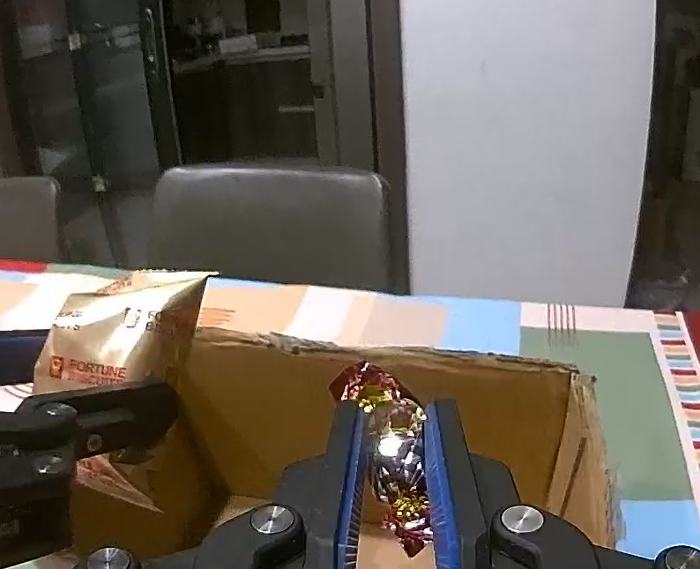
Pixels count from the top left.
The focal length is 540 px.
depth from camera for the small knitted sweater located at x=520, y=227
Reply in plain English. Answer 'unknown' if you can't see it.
unknown

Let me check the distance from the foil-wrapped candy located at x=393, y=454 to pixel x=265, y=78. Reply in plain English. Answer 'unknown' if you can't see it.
I get 351.6 centimetres.

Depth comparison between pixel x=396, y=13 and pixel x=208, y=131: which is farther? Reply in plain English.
Pixel x=208, y=131 is further away.

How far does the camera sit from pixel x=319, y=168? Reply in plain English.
69.6 centimetres, roughly.

